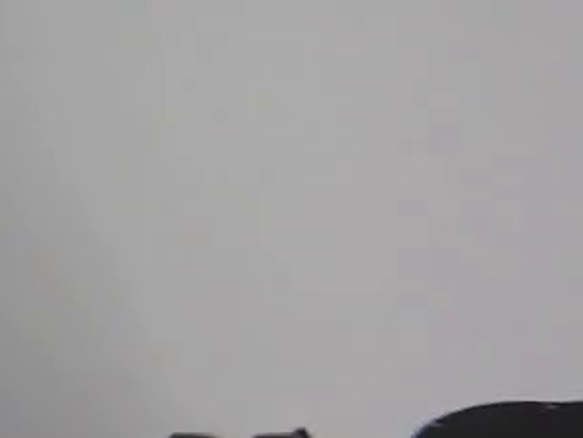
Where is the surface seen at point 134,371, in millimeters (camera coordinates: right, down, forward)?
(-102, 99, 610)

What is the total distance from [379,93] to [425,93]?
2.7 cm

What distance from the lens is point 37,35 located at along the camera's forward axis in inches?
23.38

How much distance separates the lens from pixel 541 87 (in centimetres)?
54.5

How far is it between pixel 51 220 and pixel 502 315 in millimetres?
286

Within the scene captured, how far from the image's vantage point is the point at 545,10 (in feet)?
1.763

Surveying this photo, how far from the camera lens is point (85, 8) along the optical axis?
0.588 metres

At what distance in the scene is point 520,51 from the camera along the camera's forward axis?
54.6cm

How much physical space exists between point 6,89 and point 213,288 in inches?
7.24

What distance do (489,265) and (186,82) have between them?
8.37 inches

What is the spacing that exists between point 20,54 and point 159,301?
0.180 metres

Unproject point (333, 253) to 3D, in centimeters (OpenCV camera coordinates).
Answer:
(2.5, 2.1, 58.4)

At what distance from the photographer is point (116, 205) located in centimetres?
59.9

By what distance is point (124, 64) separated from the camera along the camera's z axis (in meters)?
0.589

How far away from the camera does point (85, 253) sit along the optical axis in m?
0.605

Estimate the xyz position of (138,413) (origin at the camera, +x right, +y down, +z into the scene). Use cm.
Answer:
(-10.0, 12.7, 61.2)

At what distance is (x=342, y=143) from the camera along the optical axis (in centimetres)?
57.7

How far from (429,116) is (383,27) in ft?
0.192
